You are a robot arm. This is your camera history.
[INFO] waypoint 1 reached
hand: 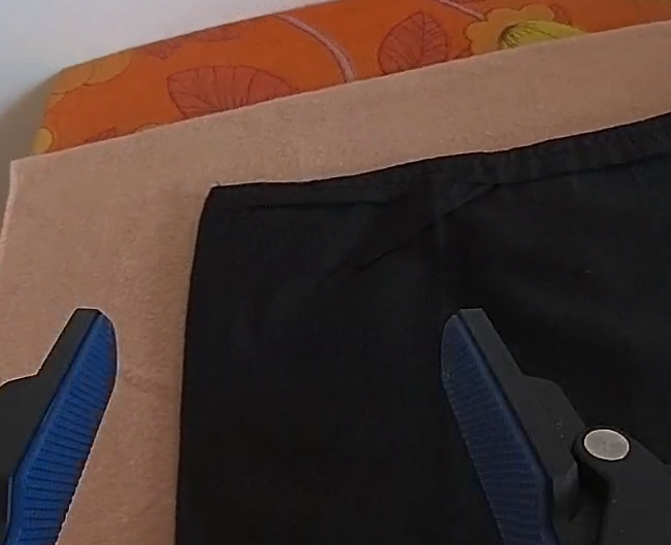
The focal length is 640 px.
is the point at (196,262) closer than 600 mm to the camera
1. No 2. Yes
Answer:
2
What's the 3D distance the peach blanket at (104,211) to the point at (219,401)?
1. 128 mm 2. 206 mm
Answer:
1
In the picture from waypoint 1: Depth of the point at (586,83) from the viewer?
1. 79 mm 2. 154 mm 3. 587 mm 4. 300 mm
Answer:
4
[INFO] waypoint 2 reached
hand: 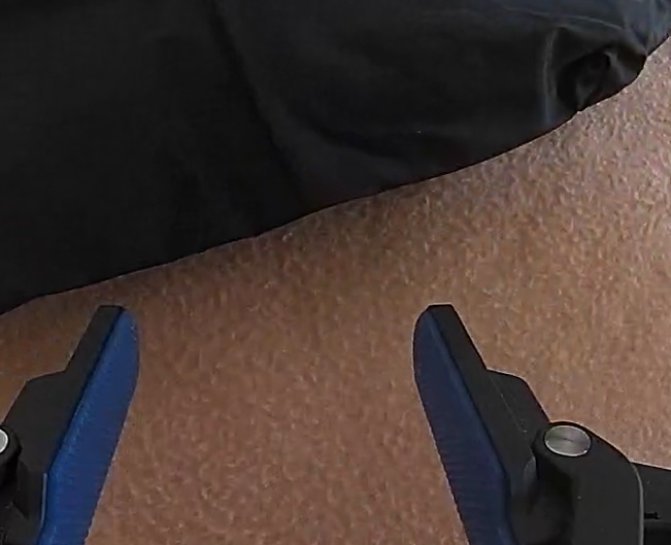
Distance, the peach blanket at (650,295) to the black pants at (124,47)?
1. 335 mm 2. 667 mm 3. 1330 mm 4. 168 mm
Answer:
4
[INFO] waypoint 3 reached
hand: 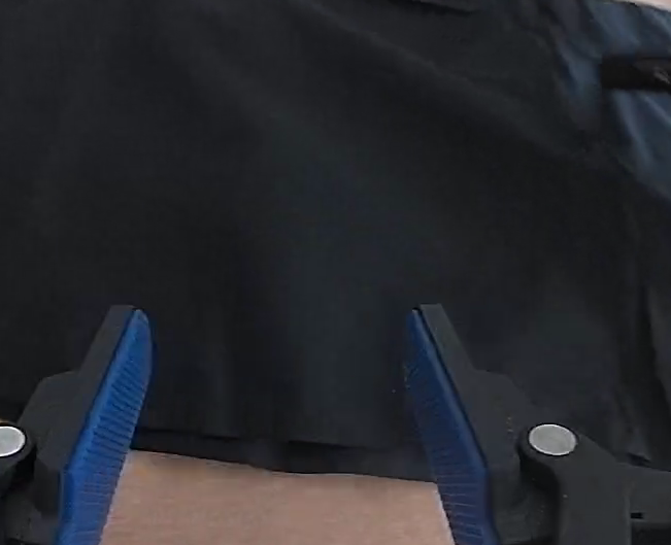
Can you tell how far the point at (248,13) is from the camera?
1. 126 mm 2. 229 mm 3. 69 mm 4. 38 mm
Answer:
2
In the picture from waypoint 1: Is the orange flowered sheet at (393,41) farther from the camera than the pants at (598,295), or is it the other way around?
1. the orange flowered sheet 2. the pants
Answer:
1
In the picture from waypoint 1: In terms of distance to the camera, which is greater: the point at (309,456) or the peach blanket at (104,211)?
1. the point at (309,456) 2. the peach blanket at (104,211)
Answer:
2
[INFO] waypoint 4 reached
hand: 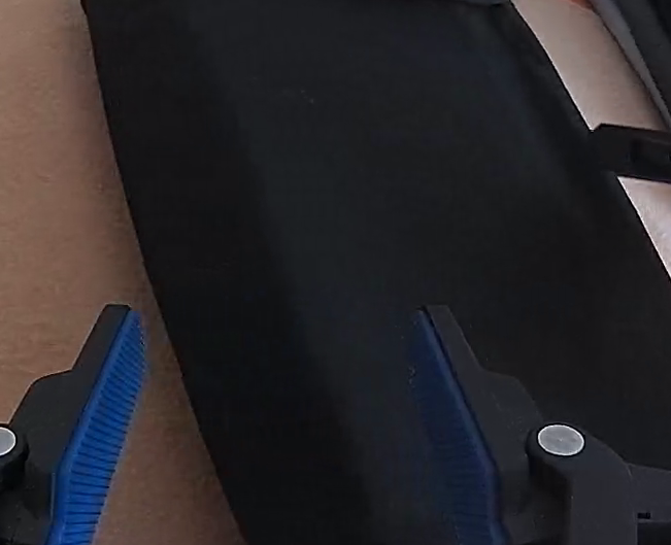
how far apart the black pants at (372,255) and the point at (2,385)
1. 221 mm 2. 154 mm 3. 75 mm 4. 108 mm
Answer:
4
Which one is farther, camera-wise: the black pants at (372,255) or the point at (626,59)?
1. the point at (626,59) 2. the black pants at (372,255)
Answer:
1
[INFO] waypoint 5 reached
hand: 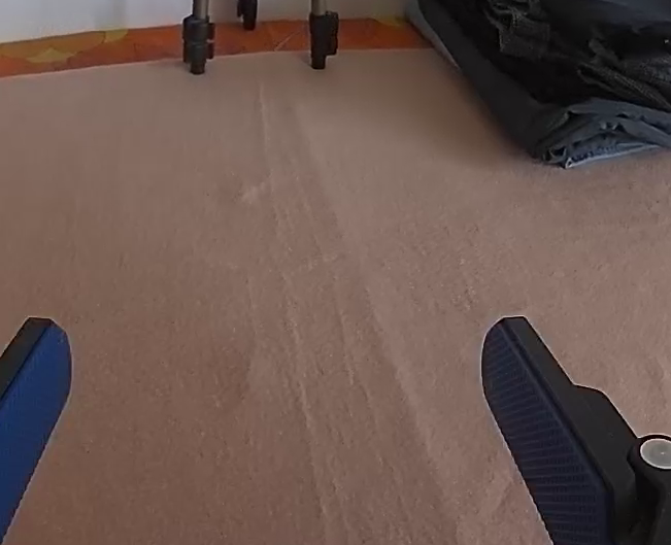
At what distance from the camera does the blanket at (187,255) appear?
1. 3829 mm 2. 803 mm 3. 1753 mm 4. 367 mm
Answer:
4
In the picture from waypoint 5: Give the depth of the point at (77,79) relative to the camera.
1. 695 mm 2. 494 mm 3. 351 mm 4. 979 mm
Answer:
2
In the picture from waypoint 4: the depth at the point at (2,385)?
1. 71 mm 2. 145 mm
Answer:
2
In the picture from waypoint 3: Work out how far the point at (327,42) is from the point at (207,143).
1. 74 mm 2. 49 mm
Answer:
1
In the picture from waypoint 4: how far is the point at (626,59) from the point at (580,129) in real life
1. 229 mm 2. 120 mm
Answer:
1
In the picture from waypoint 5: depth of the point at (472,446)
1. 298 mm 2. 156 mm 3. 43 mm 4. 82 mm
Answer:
1
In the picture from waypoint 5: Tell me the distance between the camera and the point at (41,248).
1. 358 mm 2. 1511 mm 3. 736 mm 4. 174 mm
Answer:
1
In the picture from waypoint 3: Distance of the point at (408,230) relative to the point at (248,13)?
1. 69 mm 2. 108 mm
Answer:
2
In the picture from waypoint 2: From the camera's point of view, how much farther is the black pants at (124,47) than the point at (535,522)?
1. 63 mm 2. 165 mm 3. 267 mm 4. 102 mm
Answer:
4
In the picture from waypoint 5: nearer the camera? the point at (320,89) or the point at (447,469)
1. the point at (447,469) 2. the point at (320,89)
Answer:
1
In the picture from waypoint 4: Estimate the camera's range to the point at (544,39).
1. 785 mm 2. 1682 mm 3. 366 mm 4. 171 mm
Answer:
3
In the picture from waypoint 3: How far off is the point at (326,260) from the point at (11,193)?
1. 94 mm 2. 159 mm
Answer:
1
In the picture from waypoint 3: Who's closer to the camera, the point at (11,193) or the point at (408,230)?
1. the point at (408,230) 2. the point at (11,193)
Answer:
2
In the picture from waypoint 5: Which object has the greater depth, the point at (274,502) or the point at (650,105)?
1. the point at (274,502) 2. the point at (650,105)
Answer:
2
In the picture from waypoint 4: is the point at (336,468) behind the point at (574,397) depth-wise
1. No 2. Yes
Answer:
1
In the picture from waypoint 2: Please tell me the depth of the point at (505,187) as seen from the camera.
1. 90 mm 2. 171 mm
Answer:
2
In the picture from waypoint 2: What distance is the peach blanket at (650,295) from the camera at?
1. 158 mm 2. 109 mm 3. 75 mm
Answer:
1
